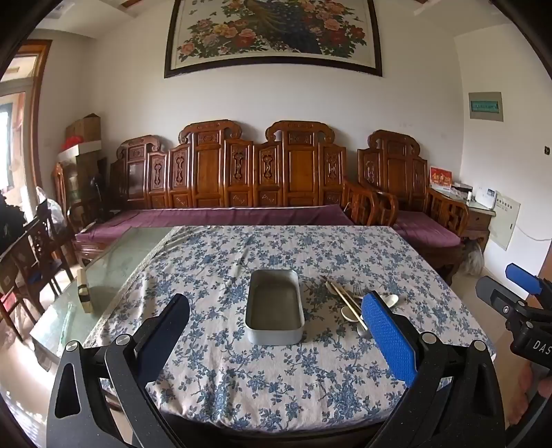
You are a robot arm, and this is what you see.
<question>Identify whichever of the surface at 199,274 and the surface at 311,193 lies farther from the camera.</question>
<answer>The surface at 311,193</answer>
<question>camera-to-surface at 228,87 minus camera-to-surface at 405,363, in m?</question>
<answer>1.28 m</answer>
<question>What's the distance between the surface at 405,363 and the surface at 228,87, in m?</question>
<answer>1.81 m</answer>
<question>Between the surface at 315,162 and the surface at 199,274, how far is it, in m?</question>
<answer>1.22 m</answer>
<question>In three-dimensional space, how far apart are the surface at 324,149 and the surface at 149,199, in m?</question>
<answer>1.50 m</answer>
<question>How far away from the viewer does the surface at 324,149 sit, in m?</question>
<answer>1.48 m</answer>
<question>Give me the range from the camera to the surface at 315,162. Answer in m.</question>
<answer>1.51 m</answer>
